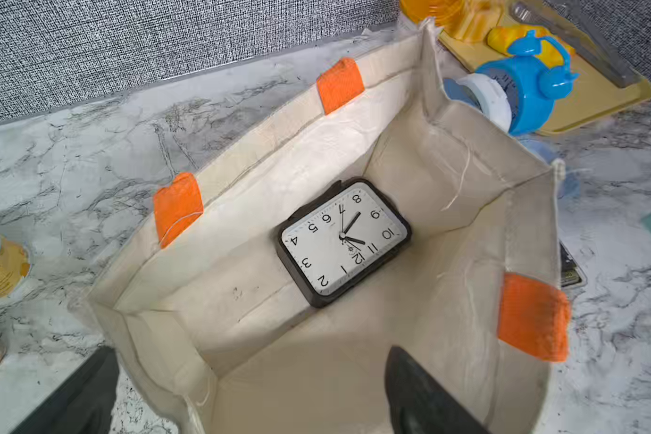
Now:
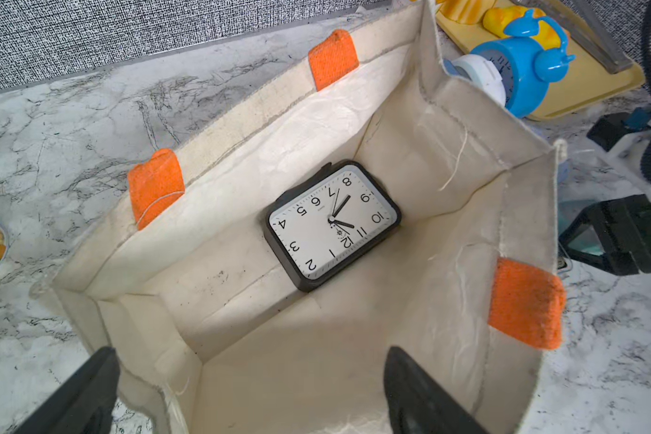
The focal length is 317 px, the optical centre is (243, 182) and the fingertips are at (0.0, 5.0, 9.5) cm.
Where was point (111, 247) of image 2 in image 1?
[137, 265]
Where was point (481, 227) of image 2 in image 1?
[488, 243]
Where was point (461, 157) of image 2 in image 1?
[465, 176]
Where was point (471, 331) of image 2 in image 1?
[481, 345]
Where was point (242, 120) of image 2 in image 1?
[255, 144]
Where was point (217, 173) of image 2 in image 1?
[233, 194]
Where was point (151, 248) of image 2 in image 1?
[172, 265]
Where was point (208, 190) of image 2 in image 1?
[225, 210]
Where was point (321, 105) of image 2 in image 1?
[329, 128]
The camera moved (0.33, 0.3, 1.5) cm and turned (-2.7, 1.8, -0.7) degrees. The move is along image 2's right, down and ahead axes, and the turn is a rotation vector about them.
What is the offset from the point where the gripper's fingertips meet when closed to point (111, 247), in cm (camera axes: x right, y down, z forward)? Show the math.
In image 1: (137, 265)
Lens distortion: small
With the camera's turn undone = (137, 265) rotated by (2.7, -1.8, 0.7) degrees = (126, 249)
Disparity in x = 126 - 111 = 15 px
Pixels from centre = 126 - 243 = -117 px
Depth = (focal length * move right - pixels from centre * move ahead) / disparity = (317 * 0.33 - (-117) * 1.5) / 15 = (104.61 - (-175.5)) / 15 = 280.11 / 15 = 18.7 cm
Right of the camera: about -7.8 cm
Down from the camera: about 3.6 cm
From the fingertips = (right, down, depth) - fingertips = (-7.8, 3.6, 18.7) - (0.0, 5.0, 9.5) = (-7.8, -1.4, 9.2) cm
Between the fingers? no
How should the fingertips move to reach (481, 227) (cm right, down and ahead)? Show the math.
In image 1: (488, 243)
Lens distortion: small
With the camera's turn undone = (488, 243) rotated by (2.7, -1.8, 0.7) degrees = (470, 229)
Disparity in x = 470 - 481 = -11 px
Pixels from centre = 470 - 243 = 227 px
Depth = (focal length * move right - pixels from centre * move ahead) / disparity = (317 * 0.33 - 227 * 1.5) / (-11) = (104.61 - 340.5) / (-11) = -235.89 / (-11) = 21.4 cm
Right of the camera: about 16.1 cm
Down from the camera: about 2.8 cm
From the fingertips = (right, down, depth) - fingertips = (16.1, 2.8, 21.4) - (0.0, 5.0, 9.5) = (16.1, -2.2, 11.9) cm
Between the fingers? no
